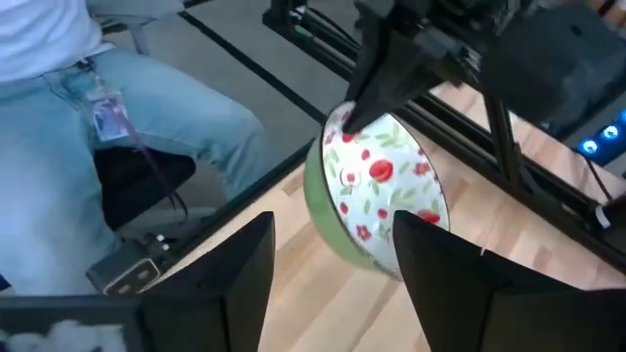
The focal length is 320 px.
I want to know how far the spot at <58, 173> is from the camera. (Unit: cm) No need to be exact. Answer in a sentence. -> The z-distance from the camera to the spot at <58, 173> is 55 centimetres.
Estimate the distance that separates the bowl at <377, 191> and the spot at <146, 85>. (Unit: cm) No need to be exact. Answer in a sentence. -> The segment joining the bowl at <377, 191> and the spot at <146, 85> has a length of 61 centimetres.
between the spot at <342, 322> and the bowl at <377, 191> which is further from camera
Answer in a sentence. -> As for the spot at <342, 322> and the bowl at <377, 191>, the farther away is the spot at <342, 322>.
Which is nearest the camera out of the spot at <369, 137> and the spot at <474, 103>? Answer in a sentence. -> Depth-wise, of the spot at <369, 137> and the spot at <474, 103>, the nearer is the spot at <369, 137>.
